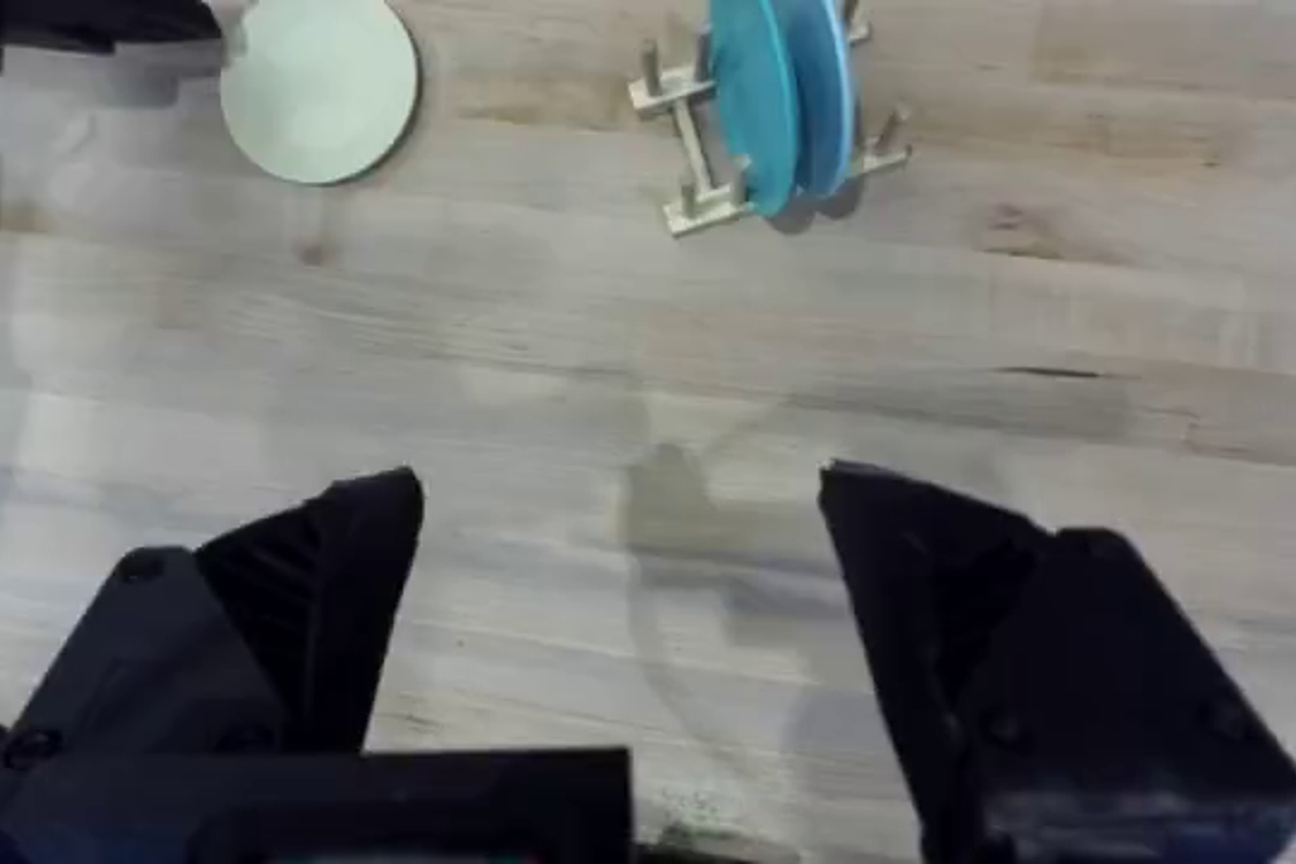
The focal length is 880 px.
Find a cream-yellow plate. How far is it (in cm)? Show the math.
Pixel: (320, 75)
Edge pixels: (222, 92), (416, 92)
Span in pixels = 416 - 222 = 194 px
Real span ≈ 11.4 cm
Depth = focal length · real span / span in pixels = 880 · 11.4 / 194 = 51.7 cm
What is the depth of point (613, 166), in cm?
47.9
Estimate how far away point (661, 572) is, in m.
0.47
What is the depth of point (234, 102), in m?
0.50
